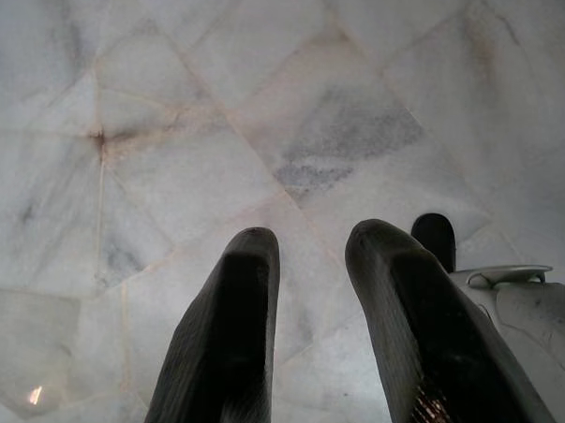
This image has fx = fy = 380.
Can you tell how far the spot at (109, 234) is from the camera?
=> Roughly 751 mm
i need the depth for the spot at (534, 62)
=> Roughly 625 mm
What's the range from the camera to the spot at (335, 314)?
=> Roughly 673 mm
Report the point-to-point distance between the spot at (554, 60) and the spot at (355, 63).
=> Roughly 327 mm
In this picture, how far from the camera is the spot at (355, 63)?
=> Roughly 671 mm
